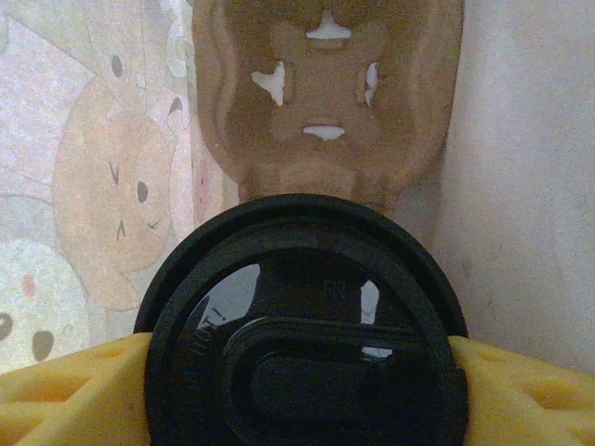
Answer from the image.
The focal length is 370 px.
i need the depth for point (x=200, y=345)
a: 1.8 cm b: 8.0 cm c: 3.7 cm
b: 8.0 cm

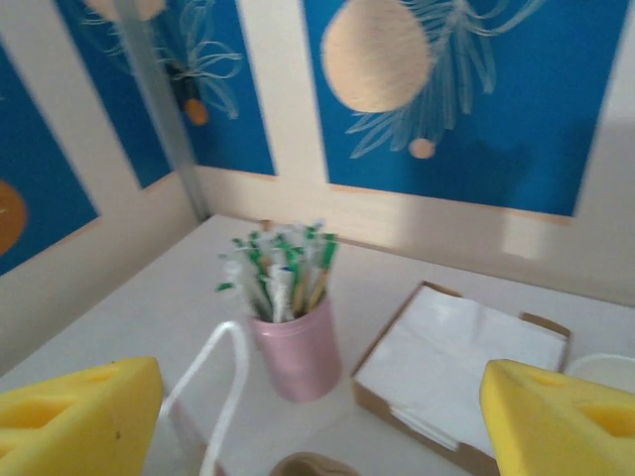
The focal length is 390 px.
i need the depth for point (x=575, y=431)
a: 3.2 cm b: 6.2 cm
b: 6.2 cm

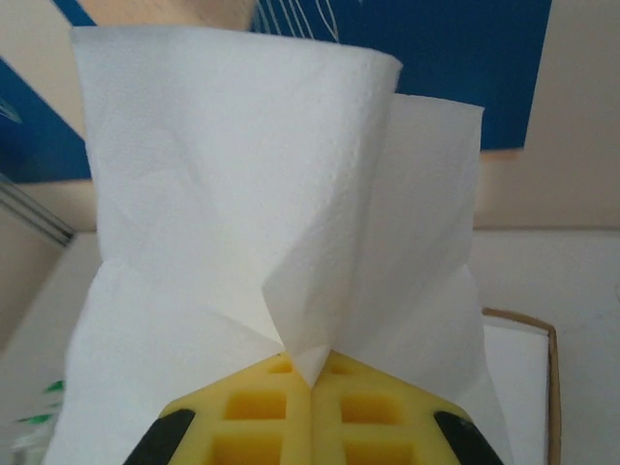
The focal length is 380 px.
i need the depth for point (x=482, y=312)
a: 38.4 cm b: 20.7 cm
a: 38.4 cm

